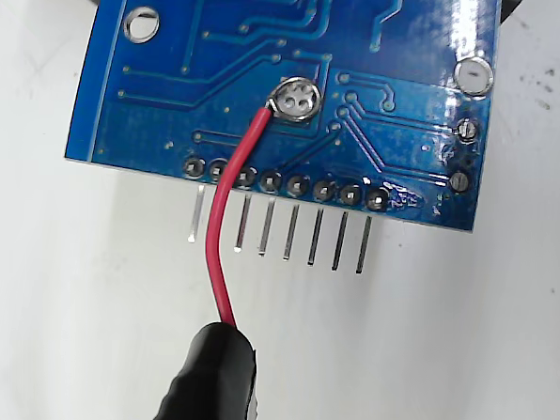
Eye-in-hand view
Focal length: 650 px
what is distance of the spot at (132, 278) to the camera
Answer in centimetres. 22.0
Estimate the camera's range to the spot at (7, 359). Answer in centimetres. 22.5
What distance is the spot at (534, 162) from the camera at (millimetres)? 206
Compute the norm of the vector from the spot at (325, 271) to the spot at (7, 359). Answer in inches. 5.1
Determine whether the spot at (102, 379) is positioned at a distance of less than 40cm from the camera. Yes.
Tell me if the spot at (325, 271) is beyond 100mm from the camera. Yes.
